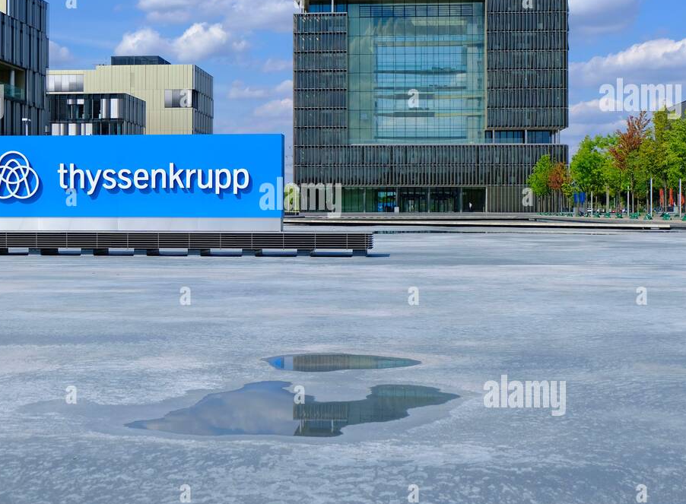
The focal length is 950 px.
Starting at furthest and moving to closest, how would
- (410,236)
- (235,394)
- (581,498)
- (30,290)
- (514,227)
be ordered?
(514,227)
(410,236)
(30,290)
(235,394)
(581,498)

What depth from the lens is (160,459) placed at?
606 centimetres

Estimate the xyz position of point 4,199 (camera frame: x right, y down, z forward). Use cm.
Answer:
(-1148, -178, 3186)

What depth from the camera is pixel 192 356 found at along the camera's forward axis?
10.1 metres

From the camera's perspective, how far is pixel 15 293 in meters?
16.9

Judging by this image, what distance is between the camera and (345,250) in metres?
31.6

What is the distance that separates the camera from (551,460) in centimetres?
619

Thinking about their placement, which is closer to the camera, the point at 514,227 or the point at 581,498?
the point at 581,498

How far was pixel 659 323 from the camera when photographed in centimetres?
1301

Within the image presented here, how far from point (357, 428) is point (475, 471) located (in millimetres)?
1306

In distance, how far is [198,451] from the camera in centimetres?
629

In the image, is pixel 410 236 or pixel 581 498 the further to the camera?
pixel 410 236

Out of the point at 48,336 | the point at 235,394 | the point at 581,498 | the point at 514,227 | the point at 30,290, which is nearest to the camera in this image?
the point at 581,498

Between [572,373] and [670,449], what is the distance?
9.26 ft

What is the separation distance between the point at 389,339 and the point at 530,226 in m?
47.0

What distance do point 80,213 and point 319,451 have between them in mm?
26790

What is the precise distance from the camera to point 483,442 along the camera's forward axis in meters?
6.64

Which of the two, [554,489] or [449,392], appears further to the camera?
[449,392]

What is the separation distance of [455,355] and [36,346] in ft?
15.4

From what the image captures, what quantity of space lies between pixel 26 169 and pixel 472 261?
15387 mm

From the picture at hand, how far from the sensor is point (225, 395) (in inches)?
317

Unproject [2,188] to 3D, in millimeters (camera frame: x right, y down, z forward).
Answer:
(-11572, -2143, 31884)

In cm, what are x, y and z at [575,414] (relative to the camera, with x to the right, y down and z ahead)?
(181, 127, 753)
